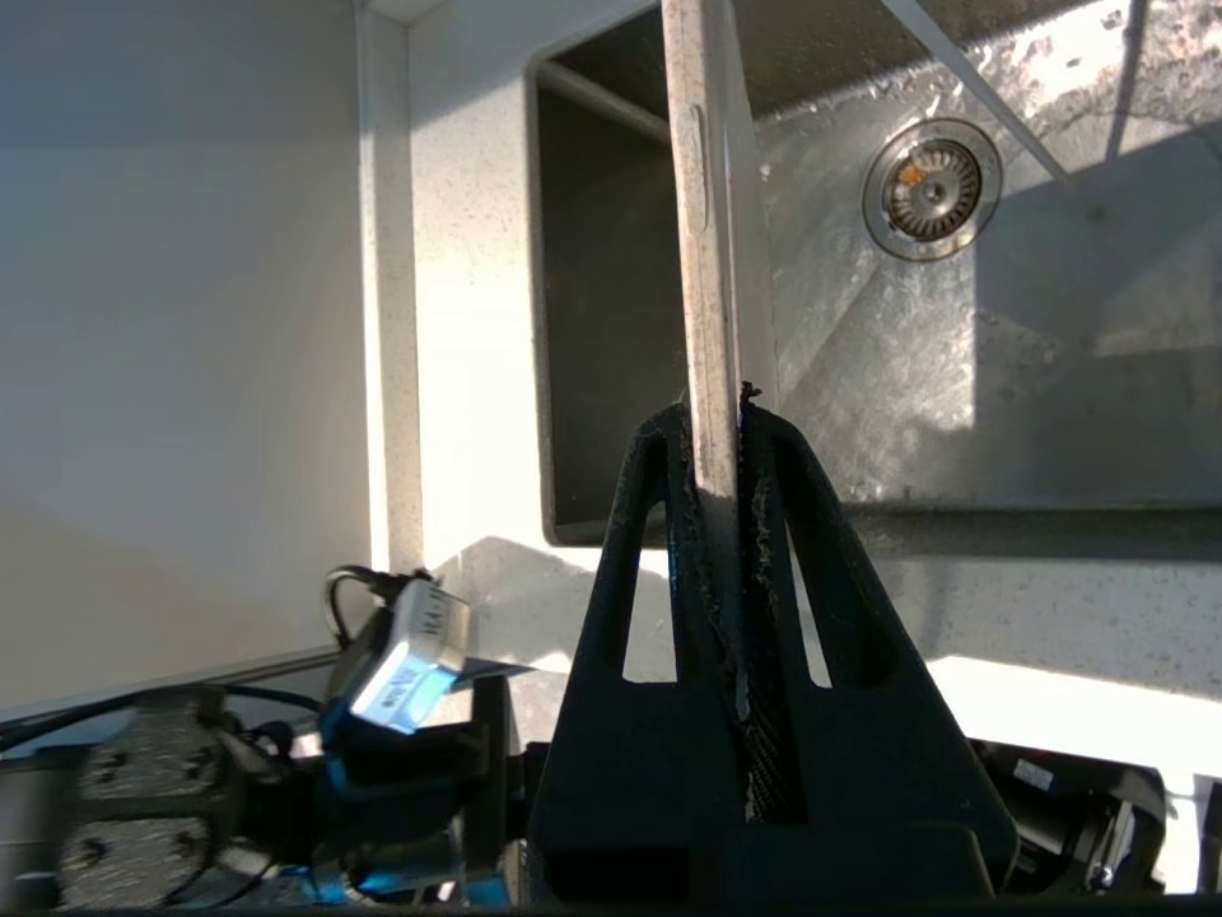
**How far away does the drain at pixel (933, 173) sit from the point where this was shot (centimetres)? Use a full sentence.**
Measured from the camera, the drain at pixel (933, 173) is 67.5 centimetres away.

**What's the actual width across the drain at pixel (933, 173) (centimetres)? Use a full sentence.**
To fit around the drain at pixel (933, 173), the fingers should spread 11.1 centimetres.

